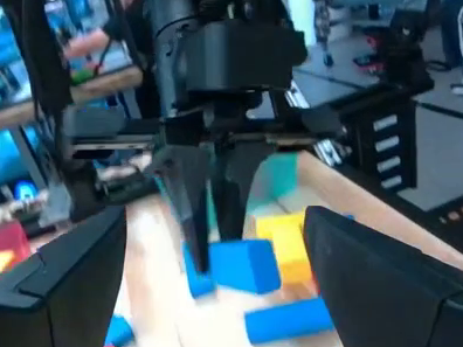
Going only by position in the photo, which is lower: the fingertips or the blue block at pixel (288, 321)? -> The blue block at pixel (288, 321) is lower in the photo.
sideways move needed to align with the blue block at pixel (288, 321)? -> To line the gripper up with the blue block at pixel (288, 321), it needs to move 7.9 centimetres to the right.
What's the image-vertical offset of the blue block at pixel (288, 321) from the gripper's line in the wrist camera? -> In the tool frame, the blue block at pixel (288, 321)'s up/down displacement from the approach line is 18.6 centimetres down.
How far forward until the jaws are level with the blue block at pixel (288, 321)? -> The approach depth from the fingertips to the blue block at pixel (288, 321) is about 15.8 centimetres.
